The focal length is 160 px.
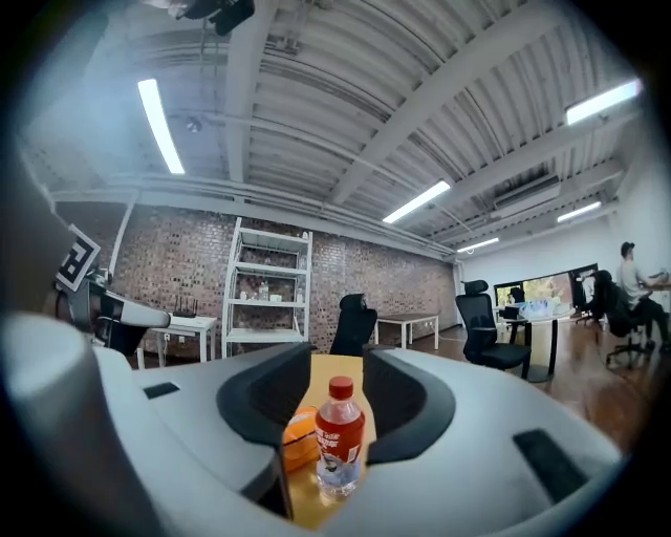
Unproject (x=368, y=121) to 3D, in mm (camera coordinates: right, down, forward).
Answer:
(342, -1598, 1368)

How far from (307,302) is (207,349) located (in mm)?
1624

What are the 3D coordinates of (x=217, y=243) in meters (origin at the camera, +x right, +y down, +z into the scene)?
(-1.827, -0.352, 2.088)

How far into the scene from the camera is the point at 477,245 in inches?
133.14

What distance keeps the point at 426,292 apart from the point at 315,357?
414.5cm

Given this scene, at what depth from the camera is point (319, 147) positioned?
1745mm

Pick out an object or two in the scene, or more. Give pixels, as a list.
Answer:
- bottle [340, 435]
- box [299, 441]

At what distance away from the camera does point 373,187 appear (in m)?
2.47

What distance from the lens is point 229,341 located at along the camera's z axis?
138.7 centimetres

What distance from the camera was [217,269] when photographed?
6.656ft

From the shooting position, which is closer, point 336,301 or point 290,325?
point 290,325

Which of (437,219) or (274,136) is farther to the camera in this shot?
(437,219)

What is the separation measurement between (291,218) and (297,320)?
171.7 cm

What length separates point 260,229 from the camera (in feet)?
8.17

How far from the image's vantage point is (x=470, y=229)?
318.0cm

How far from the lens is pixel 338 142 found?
1669 millimetres

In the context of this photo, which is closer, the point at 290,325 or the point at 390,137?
the point at 390,137

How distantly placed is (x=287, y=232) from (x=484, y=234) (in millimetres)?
5338
